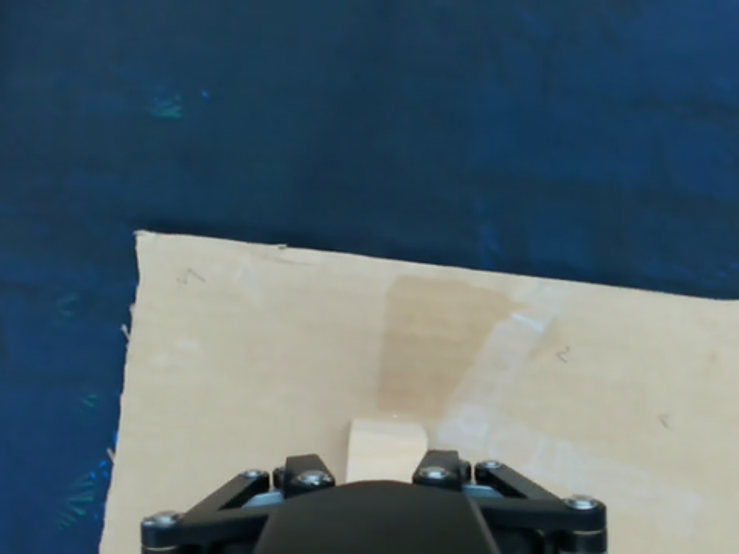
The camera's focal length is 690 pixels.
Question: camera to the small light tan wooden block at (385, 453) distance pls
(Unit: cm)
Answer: 27.1

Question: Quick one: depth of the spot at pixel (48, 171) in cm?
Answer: 30.1

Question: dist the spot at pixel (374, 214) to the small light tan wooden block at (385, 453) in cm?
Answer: 10.0

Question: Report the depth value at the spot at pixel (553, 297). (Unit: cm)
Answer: 29.7

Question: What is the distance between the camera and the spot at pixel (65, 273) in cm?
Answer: 30.0

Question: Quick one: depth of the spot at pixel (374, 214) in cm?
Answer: 30.0

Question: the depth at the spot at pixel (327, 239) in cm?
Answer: 29.9

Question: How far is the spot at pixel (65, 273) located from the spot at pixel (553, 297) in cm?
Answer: 20.9

